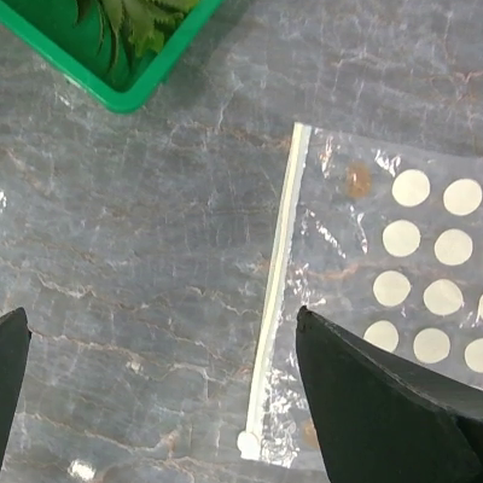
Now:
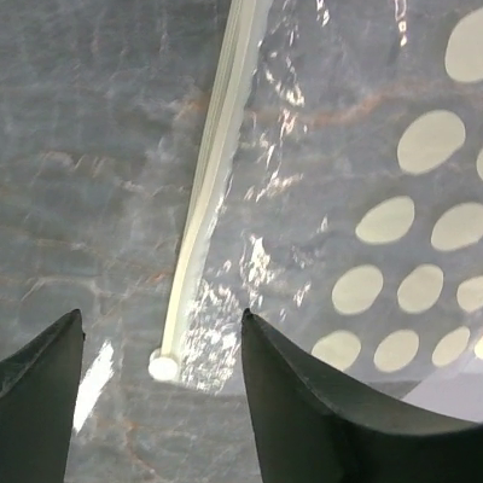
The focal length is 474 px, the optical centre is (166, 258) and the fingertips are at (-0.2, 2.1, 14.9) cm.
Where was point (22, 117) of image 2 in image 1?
[180, 268]
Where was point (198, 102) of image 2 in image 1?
[264, 264]
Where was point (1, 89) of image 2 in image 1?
[173, 255]
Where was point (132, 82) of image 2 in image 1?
[232, 254]
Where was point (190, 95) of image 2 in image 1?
[260, 261]
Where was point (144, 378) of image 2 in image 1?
[233, 460]
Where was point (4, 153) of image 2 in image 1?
[169, 286]
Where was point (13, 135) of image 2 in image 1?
[175, 277]
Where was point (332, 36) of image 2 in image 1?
[326, 236]
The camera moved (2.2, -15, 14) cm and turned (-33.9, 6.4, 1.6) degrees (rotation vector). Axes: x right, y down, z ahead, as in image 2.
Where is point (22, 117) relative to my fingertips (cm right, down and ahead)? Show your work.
Same point in image 1: (180, 268)
Lens distortion: small
With the camera's turn undone = (180, 268) rotated by (33.9, -6.4, -1.6) degrees = (119, -47)
Disparity in y = -47 − 117 = -164 px
Pixels from centre = -47 − 258 = -305 px
Depth = (focal length × move down − pixels from centre × move ahead) ÷ disparity = (474 × (-15) − (-305) × 14) ÷ (-164) = (-7110 − (-4270)) ÷ (-164) = -2840 ÷ (-164) = 17.3 cm
Right of the camera = (x − centre x) × depth ÷ focal length = (22 − 166) × 17.3 ÷ 474 = -5.3 cm
Down from the camera = (y − centre y) × depth ÷ focal length = (117 − 258) × 17.3 ÷ 474 = -5.1 cm
Offset = (right, down, depth) − fingertips = (-5.3, -5.1, 17.3) − (-0.2, 2.1, 14.9) = (-5.1, -7.2, 2.4) cm
Would closing now pinch that exact spot? no
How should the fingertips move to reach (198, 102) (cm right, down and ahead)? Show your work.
Same point in image 1: (264, 264)
Lens distortion: small
With the camera's turn undone = (264, 264) rotated by (33.9, -6.4, -1.6) degrees = (217, -52)
Disparity in y = -52 − 102 = -154 px
Pixels from centre = -52 − 258 = -310 px
Depth = (focal length × move down − pixels from centre × move ahead) ÷ disparity = (474 × (-15) − (-310) × 14) ÷ (-154) = (-7110 − (-4340)) ÷ (-154) = -2770 ÷ (-154) = 18.0 cm
Right of the camera = (x − centre x) × depth ÷ focal length = (198 − 166) × 18.0 ÷ 474 = 1.2 cm
Down from the camera = (y − centre y) × depth ÷ focal length = (102 − 258) × 18.0 ÷ 474 = -5.9 cm
Offset = (right, down, depth) − fingertips = (1.2, -5.9, 18.0) − (-0.2, 2.1, 14.9) = (1.4, -8.0, 3.1) cm
Would closing now pinch that exact spot? no
